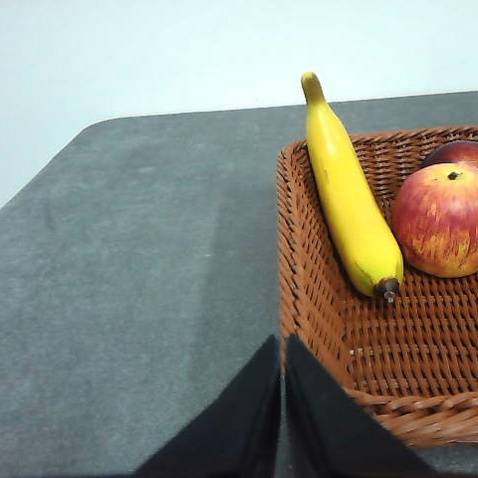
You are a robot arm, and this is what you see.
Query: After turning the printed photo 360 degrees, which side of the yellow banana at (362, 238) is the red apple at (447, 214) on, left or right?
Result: Right.
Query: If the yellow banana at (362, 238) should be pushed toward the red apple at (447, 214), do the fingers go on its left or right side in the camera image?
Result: Left.
